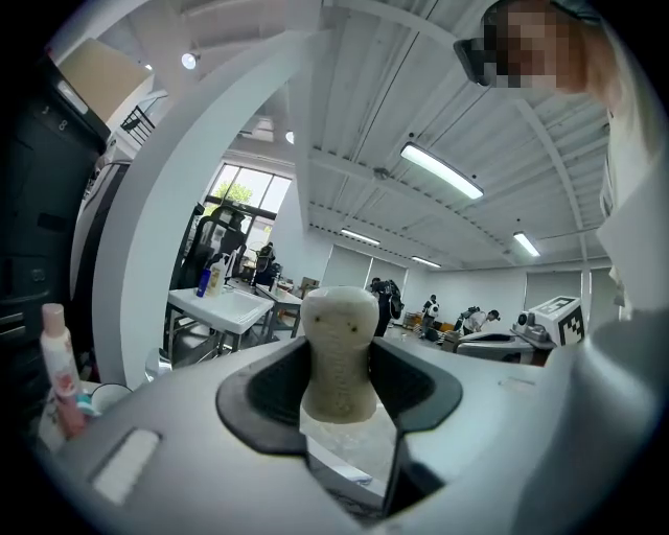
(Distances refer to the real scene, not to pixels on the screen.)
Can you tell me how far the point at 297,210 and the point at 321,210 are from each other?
2.000 meters

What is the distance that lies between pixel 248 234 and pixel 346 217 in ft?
12.497

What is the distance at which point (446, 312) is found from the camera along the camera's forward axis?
15.746 feet

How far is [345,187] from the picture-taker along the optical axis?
279.8 cm

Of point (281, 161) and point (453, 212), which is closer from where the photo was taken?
point (453, 212)

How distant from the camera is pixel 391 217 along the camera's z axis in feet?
11.298

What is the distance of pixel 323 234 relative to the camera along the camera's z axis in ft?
18.215

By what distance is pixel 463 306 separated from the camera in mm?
4235

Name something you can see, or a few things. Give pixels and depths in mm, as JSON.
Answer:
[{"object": "soap", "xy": [339, 350], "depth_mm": 86}]

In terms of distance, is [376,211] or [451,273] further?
[451,273]

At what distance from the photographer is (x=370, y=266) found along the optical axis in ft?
19.407

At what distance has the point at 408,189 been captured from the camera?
7.245ft

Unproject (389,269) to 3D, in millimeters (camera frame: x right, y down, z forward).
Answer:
(2068, 144, 6049)

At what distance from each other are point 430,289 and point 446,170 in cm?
551.9

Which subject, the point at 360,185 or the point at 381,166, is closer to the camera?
the point at 381,166

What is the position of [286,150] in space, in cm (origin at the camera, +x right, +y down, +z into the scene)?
(-182.4, -419.6, 491.1)

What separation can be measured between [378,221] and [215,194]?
246.90 inches

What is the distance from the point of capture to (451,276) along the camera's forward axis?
16.474 ft
